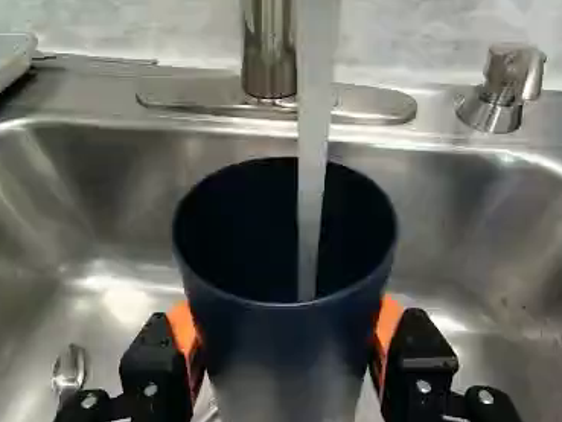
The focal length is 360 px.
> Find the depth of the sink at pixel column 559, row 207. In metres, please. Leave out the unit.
0.273
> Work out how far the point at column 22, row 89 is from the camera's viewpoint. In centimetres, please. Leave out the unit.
36.4
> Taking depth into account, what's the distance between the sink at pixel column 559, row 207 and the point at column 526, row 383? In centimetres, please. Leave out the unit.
16.0
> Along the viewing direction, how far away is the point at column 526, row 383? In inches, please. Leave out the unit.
12.2
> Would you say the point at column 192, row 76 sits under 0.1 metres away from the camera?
no
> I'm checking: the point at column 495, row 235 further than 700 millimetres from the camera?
no
